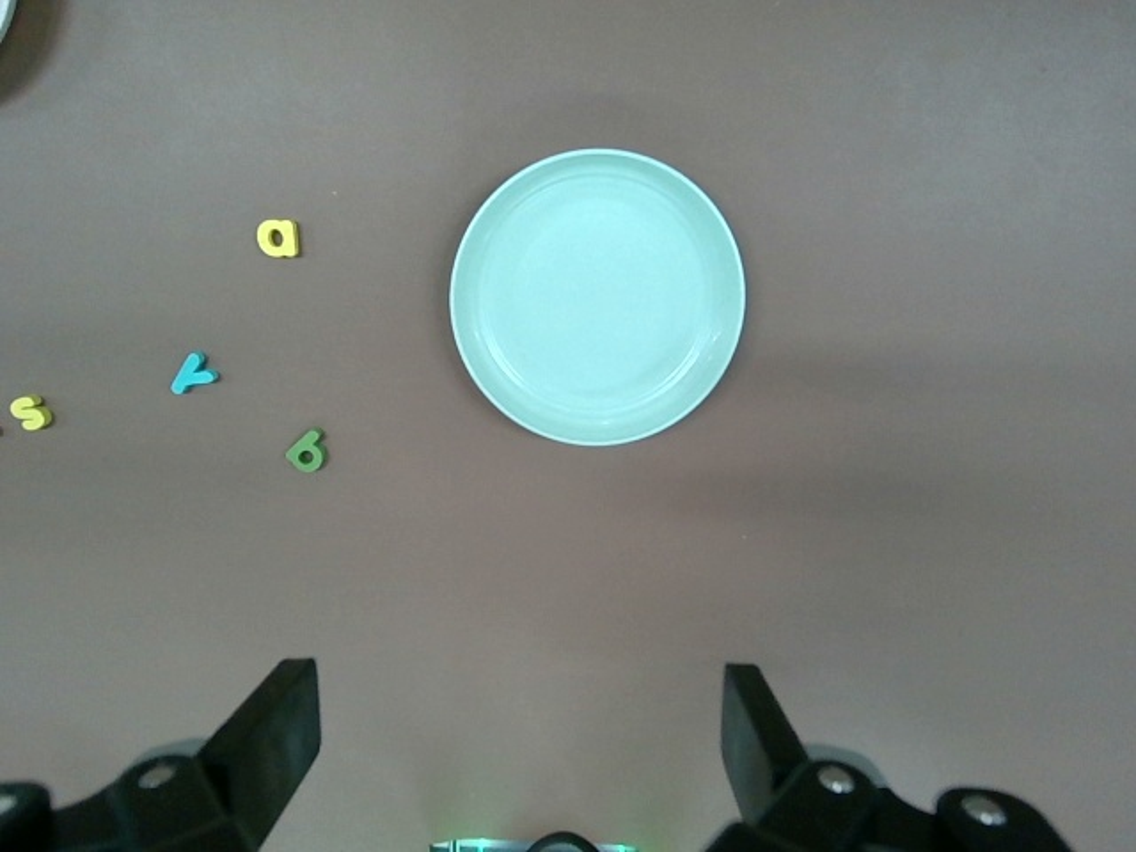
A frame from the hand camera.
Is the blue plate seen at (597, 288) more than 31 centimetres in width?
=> Nope
